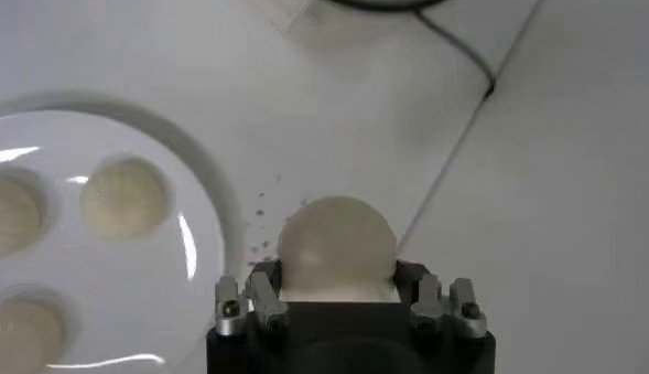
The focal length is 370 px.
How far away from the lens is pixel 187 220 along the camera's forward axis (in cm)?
42.2

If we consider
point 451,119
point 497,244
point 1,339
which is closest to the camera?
point 1,339

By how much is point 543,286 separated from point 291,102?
0.515m

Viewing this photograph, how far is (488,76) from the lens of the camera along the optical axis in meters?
0.543

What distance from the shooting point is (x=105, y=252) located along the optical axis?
1.345 ft

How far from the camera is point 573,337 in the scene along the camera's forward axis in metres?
0.642

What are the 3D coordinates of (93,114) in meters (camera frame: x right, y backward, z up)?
(-0.255, -0.397, 0.080)

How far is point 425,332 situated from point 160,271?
0.366 metres

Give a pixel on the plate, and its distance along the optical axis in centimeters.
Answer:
[202,232], 42.7 centimeters

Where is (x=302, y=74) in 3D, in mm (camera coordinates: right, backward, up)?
(-28, -462, 142)

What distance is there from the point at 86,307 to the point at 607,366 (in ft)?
2.816

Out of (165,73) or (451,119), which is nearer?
(165,73)

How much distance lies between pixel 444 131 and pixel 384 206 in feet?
0.466

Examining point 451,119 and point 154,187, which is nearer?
point 154,187

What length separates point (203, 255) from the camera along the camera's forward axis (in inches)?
17.09

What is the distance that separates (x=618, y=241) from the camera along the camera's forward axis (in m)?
0.651

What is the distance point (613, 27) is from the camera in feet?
1.968

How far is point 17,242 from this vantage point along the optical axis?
384mm
